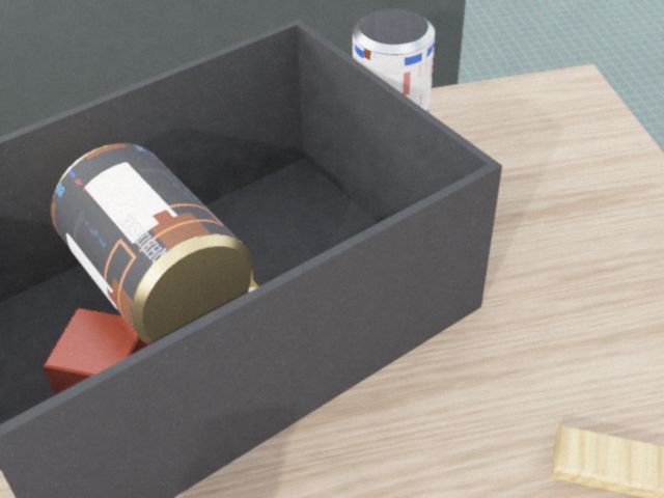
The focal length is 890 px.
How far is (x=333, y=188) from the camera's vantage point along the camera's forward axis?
666 millimetres

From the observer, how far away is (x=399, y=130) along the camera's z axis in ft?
1.838

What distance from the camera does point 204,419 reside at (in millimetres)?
464

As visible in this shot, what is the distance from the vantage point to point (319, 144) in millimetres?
661

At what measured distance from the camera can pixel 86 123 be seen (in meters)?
0.552

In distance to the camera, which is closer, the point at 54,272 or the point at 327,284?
the point at 327,284

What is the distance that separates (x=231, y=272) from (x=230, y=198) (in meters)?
0.190

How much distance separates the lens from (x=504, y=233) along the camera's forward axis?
63.2 cm

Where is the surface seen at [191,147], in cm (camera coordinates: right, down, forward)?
(-9.7, -7.0, 61.5)

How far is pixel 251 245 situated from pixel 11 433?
0.881 ft

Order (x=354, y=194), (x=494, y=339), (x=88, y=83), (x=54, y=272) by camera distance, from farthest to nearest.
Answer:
(x=88, y=83) > (x=354, y=194) > (x=54, y=272) > (x=494, y=339)

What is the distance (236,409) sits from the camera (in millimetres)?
477

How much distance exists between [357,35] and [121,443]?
29.8cm

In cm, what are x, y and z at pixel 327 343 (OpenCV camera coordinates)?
(-0.3, 5.3, 49.5)

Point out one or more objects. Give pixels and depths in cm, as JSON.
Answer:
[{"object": "can", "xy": [148, 240], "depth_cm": 45.6}]

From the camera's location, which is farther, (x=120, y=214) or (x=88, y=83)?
(x=88, y=83)

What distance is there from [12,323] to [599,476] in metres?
0.372

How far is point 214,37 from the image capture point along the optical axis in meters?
1.064
